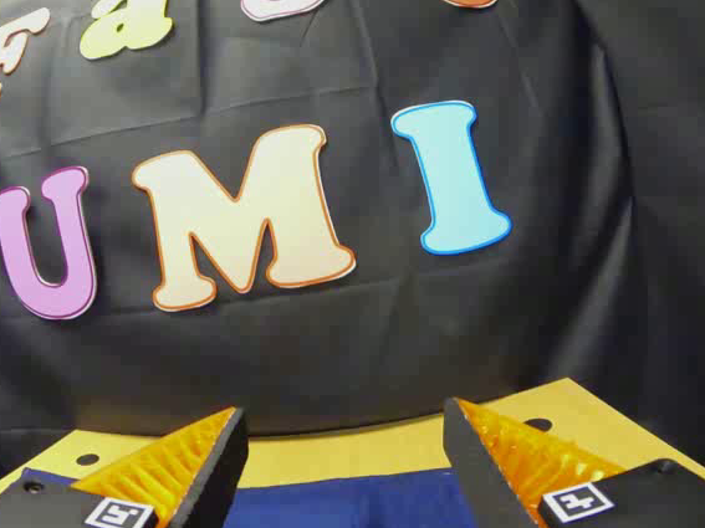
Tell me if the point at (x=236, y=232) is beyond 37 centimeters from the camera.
Yes.

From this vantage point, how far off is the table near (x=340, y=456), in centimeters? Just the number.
59.8

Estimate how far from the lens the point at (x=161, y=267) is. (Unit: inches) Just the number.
25.8

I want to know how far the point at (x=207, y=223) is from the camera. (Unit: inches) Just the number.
25.5

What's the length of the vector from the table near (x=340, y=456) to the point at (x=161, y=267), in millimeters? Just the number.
484

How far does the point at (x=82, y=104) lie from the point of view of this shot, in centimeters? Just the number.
60.1

